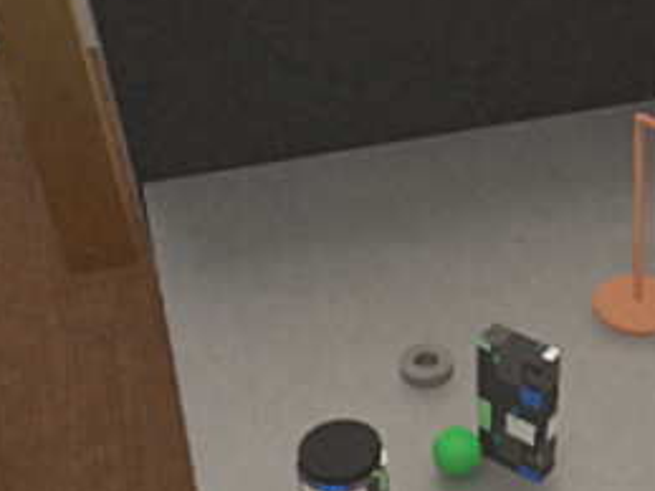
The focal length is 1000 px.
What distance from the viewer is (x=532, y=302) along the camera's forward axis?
1.382 metres

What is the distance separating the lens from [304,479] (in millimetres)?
964

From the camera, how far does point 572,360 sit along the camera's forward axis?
1.269 metres

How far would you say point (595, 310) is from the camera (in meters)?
1.331

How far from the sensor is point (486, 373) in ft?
3.507

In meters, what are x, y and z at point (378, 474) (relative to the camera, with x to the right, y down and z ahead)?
(0.048, 0.222, 0.959)

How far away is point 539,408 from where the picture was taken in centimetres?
103.3

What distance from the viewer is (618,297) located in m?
1.342

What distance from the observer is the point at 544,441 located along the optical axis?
106.8 cm

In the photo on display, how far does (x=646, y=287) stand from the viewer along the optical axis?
4.446ft
